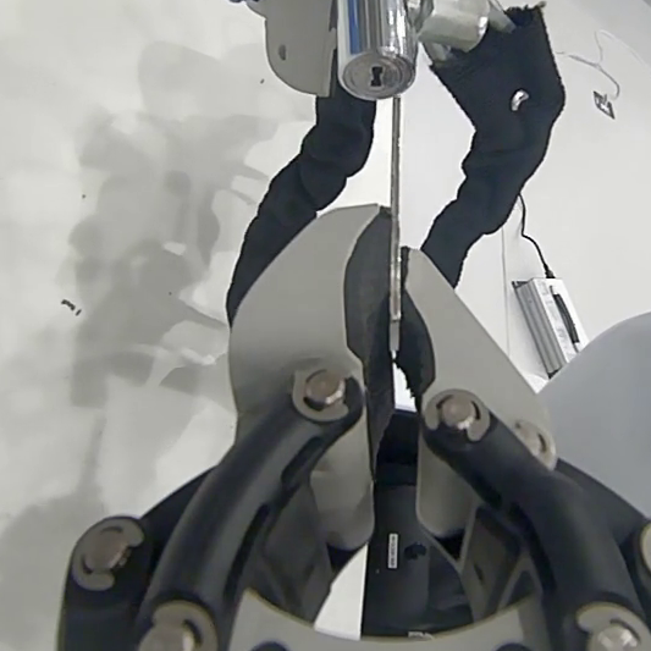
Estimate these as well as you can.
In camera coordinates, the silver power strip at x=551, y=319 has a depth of 151.5 centimetres.
